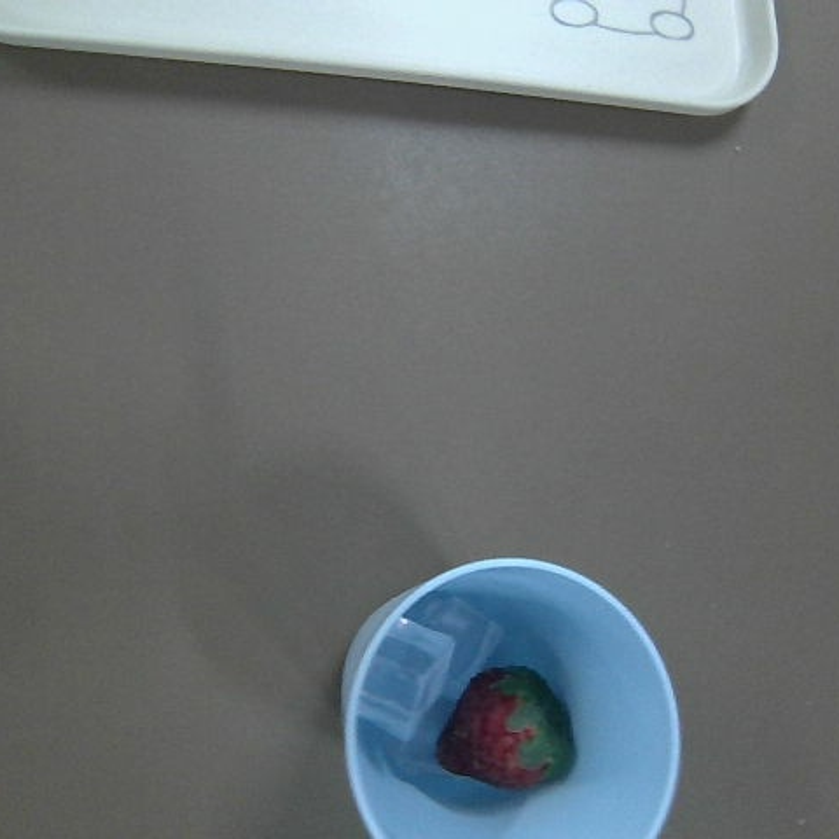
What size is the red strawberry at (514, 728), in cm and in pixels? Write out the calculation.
Physical size ≈ 3.5 cm
Edges: (455, 710), (571, 747)
Size in the image = √((571 - 455)² + (747 - 710)²) = 122 px
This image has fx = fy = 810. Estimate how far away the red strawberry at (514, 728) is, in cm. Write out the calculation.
Distance = focal length · physical size / size in the image = 810 · 3.5 / 122 = 23.2 cm
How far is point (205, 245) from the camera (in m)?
0.266
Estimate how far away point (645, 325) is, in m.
0.296
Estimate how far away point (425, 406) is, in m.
0.273
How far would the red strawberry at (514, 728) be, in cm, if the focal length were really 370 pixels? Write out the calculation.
Distance = focal length · physical size / size in the image = 370 · 3.5 / 122 = 10.6 cm
